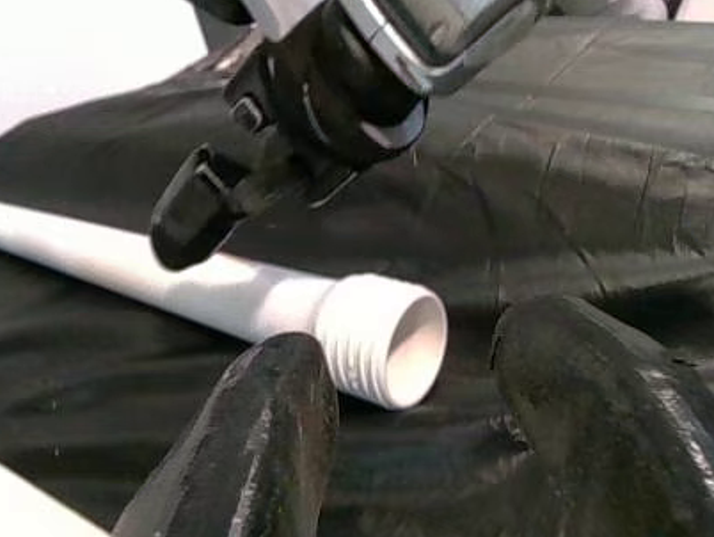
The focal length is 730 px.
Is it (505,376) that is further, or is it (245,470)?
(505,376)

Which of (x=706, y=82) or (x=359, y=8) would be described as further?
(x=706, y=82)

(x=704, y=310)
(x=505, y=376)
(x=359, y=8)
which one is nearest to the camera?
(x=505, y=376)

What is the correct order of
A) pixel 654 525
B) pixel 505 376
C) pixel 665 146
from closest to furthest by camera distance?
pixel 654 525 < pixel 505 376 < pixel 665 146

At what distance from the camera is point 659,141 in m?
0.40

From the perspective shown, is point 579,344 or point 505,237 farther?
point 505,237

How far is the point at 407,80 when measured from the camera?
0.22m

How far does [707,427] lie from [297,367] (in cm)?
4.4

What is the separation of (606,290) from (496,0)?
0.16 metres

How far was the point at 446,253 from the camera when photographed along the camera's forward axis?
0.36 meters

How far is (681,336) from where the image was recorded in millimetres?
285

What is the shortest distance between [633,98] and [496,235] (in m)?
0.16

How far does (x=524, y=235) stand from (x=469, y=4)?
0.566 feet

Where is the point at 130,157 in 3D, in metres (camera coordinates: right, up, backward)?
(-0.159, 0.078, -0.504)

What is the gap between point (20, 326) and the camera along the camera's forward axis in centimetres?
39.4

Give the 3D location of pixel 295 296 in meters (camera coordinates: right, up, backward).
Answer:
(-0.025, -0.011, -0.290)

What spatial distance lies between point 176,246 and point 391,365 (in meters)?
0.09

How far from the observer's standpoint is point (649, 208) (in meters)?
0.35

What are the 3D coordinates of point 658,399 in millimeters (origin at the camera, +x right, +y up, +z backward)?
(29, -13, -69)

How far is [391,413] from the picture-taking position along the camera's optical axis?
0.916ft

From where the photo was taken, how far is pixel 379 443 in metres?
0.27

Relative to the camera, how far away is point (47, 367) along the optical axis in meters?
0.36

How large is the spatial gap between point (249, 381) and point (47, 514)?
8.12 inches
